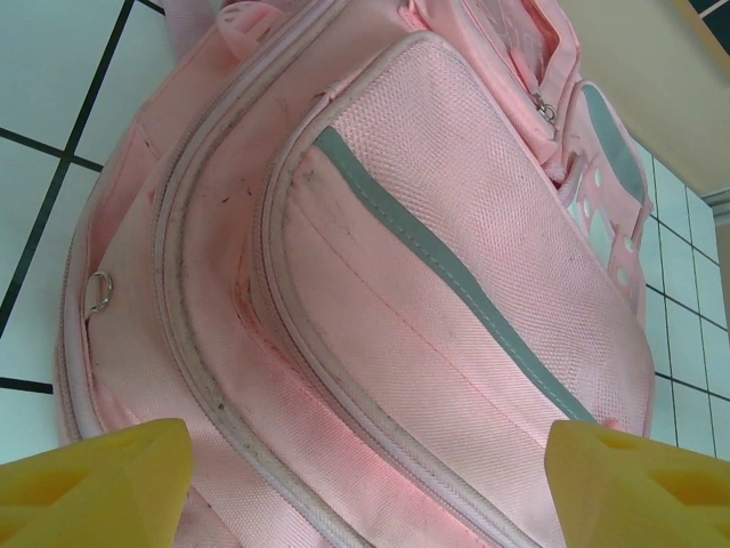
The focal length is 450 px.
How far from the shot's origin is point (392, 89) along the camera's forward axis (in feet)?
0.516

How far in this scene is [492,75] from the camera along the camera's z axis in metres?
0.208

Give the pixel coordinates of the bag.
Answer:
[434,263]

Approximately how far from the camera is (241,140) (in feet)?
0.478

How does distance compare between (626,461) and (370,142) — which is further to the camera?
(370,142)

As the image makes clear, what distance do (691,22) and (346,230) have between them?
53.0 cm

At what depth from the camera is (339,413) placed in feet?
0.435

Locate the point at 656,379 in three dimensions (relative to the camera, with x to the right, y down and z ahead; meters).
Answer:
(0.320, 0.112, 0.488)

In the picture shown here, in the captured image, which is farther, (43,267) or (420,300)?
(43,267)

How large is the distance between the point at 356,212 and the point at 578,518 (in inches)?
3.76

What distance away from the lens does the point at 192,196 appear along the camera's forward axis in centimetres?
13.8

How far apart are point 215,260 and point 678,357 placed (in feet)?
1.909

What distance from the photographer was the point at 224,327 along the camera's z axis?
0.434ft

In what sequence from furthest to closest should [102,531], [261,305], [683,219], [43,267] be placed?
1. [683,219]
2. [43,267]
3. [261,305]
4. [102,531]

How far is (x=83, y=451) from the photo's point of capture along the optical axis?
0.076 m

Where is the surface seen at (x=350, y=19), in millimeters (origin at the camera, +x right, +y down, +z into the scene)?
(-5, -98, 171)

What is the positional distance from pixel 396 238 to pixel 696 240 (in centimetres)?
67.6

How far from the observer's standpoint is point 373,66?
155 mm
